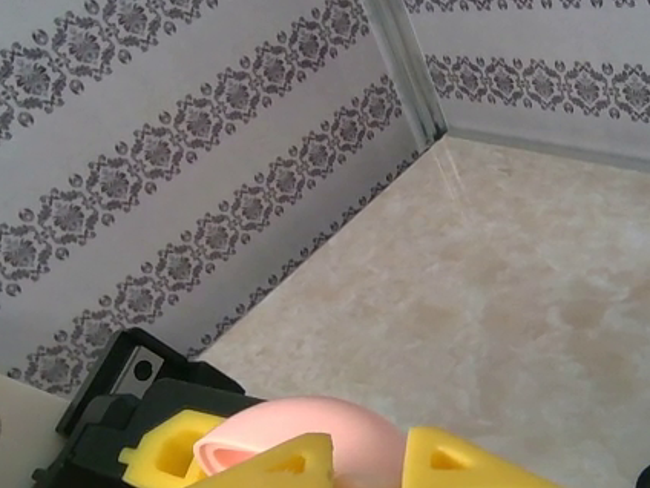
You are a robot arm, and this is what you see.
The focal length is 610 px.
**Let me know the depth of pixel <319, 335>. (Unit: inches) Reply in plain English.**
The depth is 26.0 in.

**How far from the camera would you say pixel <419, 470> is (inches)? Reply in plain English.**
3.0 in or so.

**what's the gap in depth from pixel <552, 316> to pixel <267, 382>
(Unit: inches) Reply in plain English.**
Approximately 4.0 in.

